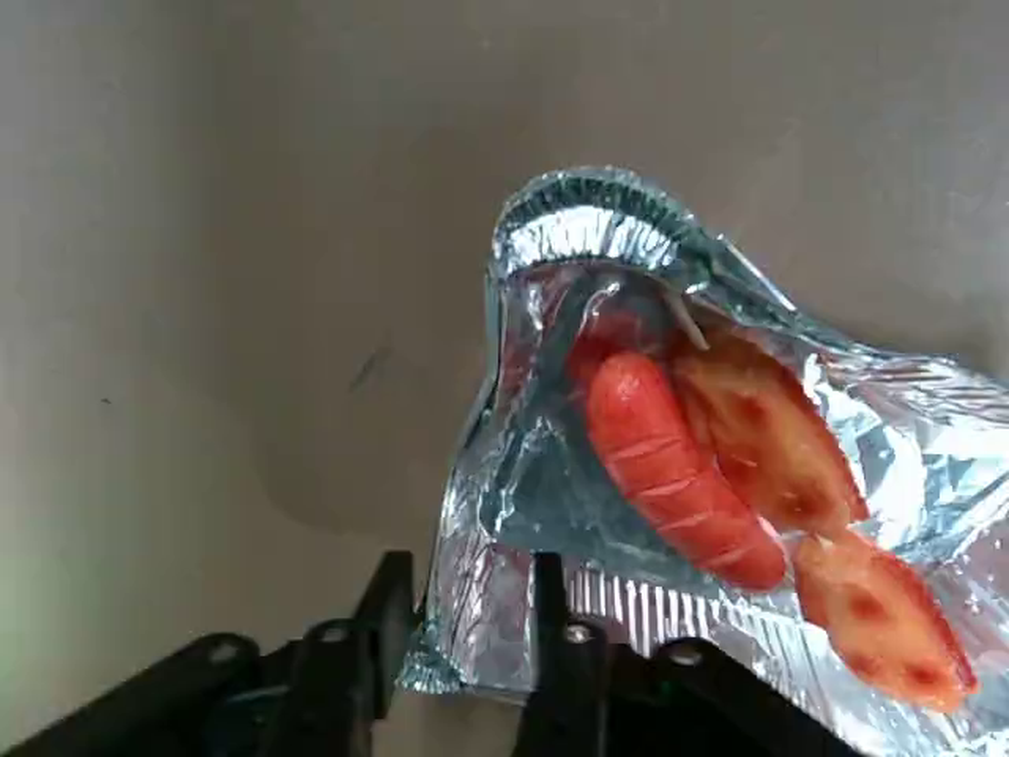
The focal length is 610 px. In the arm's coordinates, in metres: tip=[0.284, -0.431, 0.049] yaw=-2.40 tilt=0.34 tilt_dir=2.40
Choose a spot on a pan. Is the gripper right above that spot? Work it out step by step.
Pan: at (544, 458)
Going straight down, the gripper lands at: (476, 536)
Gap right in the picture: about 0.020 m
Gap up in the picture: about 0.014 m
Picture right, in the arm's axes = (cos(yaw), sin(yaw)) = (cos(-2.40), sin(-2.40)) = (-0.737, -0.675)
Picture up, in the arm's axes = (-sin(yaw), cos(yaw)) = (0.675, -0.737)
Move = gap right * picture right + gap up * picture up = 0.020 * (-0.737, -0.675) + 0.014 * (0.675, -0.737) = (-0.005, -0.024) m
Target = tip + move = (0.284, -0.431) + (-0.005, -0.024) = (0.279, -0.455) m
Length of the move = sqrt((-0.005)^2 + (-0.024)^2) = 0.025 m
Lined up (within 0.02 m)? 0.025 >= 0.02, so no
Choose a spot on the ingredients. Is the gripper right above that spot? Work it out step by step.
Ingredients: at (710, 472)
Going straight down, the gripper lands at: (476, 536)
Gap right in the picture: about 0.069 m
Gap up in the picture: about 0.012 m
Picture right, in the arm's axes = (cos(yaw), sin(yaw)) = (cos(-2.40), sin(-2.40)) = (-0.737, -0.675)
Picture up, in the arm's axes = (-sin(yaw), cos(yaw)) = (0.675, -0.737)
Move = gap right * picture right + gap up * picture up = 0.069 * (-0.737, -0.675) + 0.012 * (0.675, -0.737) = (-0.043, -0.055) m
Target = tip + move = (0.284, -0.431) + (-0.043, -0.055) = (0.241, -0.486) m
Length of the move = sqrt((-0.043)^2 + (-0.055)^2) = 0.070 m
Lined up (within 0.02 m)? 0.070 >= 0.02, so no
